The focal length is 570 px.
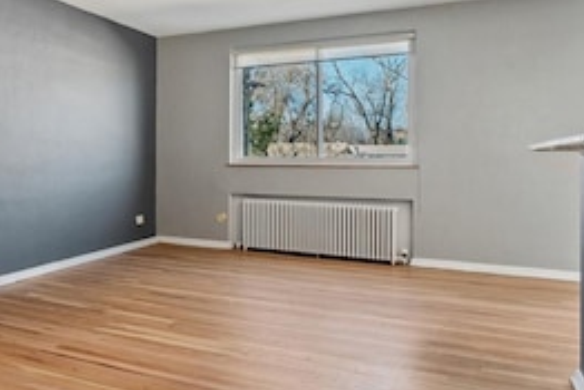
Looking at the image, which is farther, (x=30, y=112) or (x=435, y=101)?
(x=435, y=101)

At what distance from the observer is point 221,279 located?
5253 millimetres

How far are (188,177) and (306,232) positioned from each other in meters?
1.62

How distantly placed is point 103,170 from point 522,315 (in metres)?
3.99

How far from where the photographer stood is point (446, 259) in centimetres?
639

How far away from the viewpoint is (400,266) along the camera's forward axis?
6.29m

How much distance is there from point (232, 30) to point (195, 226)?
2.44 meters

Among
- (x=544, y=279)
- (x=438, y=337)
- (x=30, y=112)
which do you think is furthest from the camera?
(x=544, y=279)

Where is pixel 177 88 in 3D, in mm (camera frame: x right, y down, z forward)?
(-1471, -1359, 7042)

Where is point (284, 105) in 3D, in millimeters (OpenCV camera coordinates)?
(-156, -1061, 6860)

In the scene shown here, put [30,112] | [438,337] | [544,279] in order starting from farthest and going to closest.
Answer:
[544,279] > [30,112] > [438,337]

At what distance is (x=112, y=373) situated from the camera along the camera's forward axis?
290 centimetres

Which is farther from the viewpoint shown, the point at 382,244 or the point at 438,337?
the point at 382,244

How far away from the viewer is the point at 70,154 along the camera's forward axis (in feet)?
17.8

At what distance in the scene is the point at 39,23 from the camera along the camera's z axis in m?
4.86

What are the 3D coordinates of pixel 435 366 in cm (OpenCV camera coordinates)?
(69, 89, 342)

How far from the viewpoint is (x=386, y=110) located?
6.52 m

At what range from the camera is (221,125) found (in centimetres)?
693

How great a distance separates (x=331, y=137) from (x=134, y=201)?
7.85 feet

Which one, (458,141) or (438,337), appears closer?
(438,337)

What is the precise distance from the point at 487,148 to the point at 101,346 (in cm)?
435

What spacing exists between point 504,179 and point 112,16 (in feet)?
14.0

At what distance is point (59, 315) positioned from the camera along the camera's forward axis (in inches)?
150
